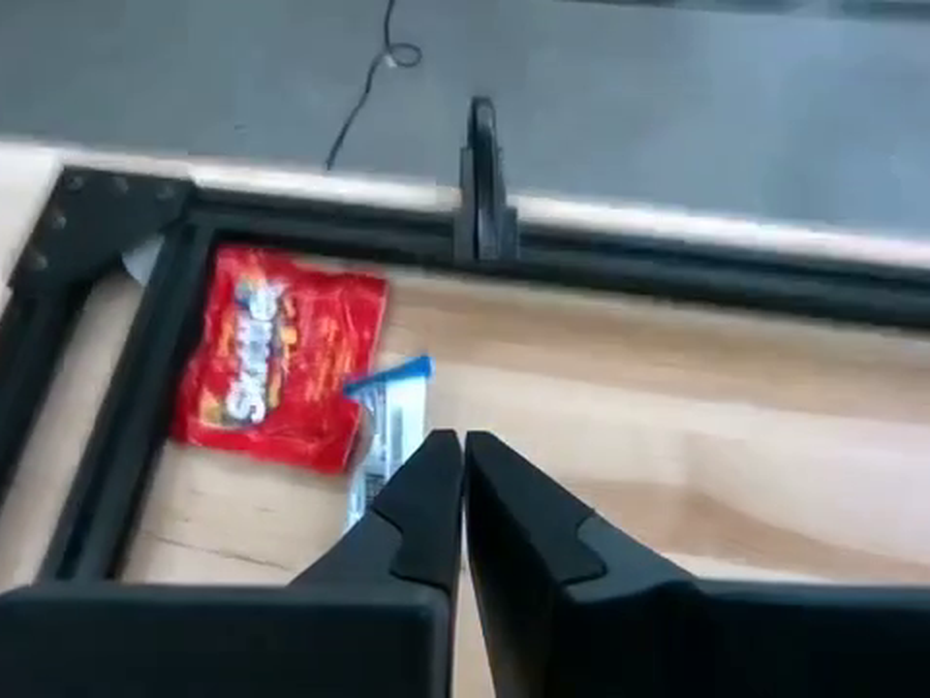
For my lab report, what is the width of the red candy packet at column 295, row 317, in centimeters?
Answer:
roughly 6.3 centimeters
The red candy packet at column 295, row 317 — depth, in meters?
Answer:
It's 0.249 meters away.
